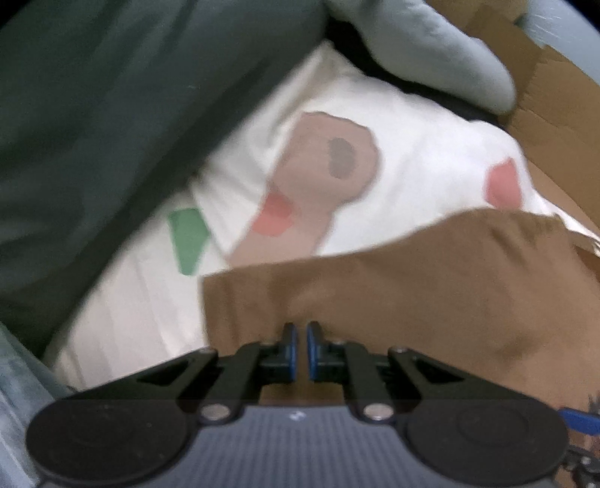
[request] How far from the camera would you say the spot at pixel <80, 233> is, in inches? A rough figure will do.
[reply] About 6 in
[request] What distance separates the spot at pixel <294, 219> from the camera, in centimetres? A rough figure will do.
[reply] About 20 cm
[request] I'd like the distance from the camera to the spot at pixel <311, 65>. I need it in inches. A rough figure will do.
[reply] About 8 in
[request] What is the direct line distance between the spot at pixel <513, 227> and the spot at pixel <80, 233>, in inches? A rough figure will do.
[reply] About 13 in
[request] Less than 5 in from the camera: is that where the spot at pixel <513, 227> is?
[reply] No
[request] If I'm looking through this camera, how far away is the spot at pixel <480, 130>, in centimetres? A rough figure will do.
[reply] About 19 cm
